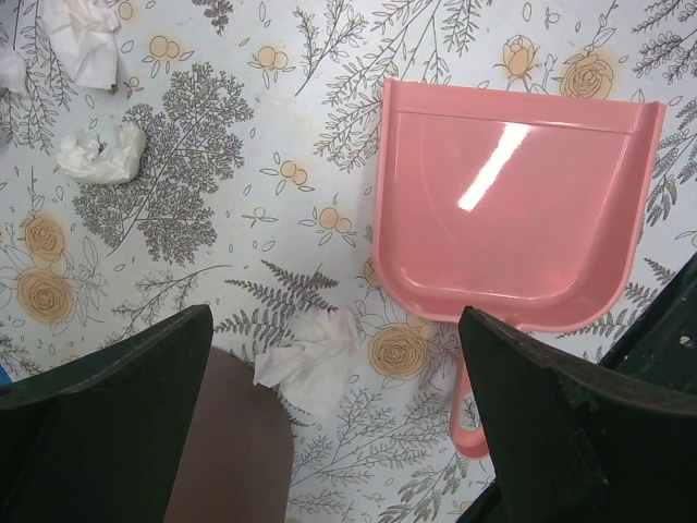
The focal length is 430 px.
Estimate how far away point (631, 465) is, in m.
0.063
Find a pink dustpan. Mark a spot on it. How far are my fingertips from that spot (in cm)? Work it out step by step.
Where the fingertips would meet: at (336, 317), depth ≈ 14.9 cm
Pink dustpan: at (512, 193), depth ≈ 24.3 cm
Ahead = object depth - fingertip depth = 24.3 - 14.9 = 9.4 cm
Right of the fingertips ≈ 10.0 cm
Down from the fingertips ≈ -5.9 cm
Straight-line distance = √(ahead² + right² + down²) = √(9.4² + 10.0² + (-5.9)²) = 14.9 cm
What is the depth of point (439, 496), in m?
0.312
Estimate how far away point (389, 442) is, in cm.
30.0
